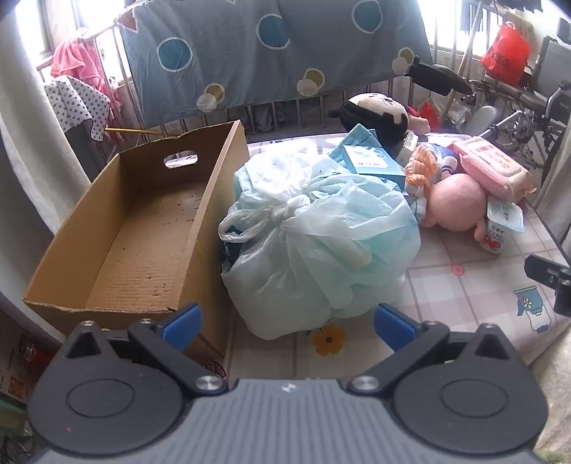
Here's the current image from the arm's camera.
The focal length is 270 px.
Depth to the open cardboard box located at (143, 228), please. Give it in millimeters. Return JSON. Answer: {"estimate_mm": 453}
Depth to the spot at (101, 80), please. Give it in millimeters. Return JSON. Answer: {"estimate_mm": 1172}
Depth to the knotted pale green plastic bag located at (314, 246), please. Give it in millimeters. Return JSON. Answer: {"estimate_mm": 223}
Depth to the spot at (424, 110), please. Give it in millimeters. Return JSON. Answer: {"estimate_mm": 1114}
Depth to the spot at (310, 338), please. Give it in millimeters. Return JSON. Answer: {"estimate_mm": 276}
